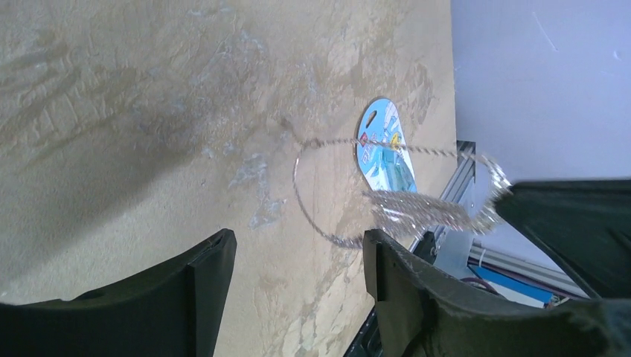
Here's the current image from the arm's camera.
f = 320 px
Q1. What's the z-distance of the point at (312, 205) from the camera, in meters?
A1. That's 0.270 m.

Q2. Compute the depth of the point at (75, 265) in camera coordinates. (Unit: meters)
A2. Depth: 0.147 m.

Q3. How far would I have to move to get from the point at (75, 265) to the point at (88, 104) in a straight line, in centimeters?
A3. Roughly 7.4 cm.

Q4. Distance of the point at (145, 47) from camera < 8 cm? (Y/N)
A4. N

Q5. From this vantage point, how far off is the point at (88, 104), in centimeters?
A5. I'd say 13.7 cm.

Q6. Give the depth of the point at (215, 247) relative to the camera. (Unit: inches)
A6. The camera is 4.5 in from the point at (215, 247).

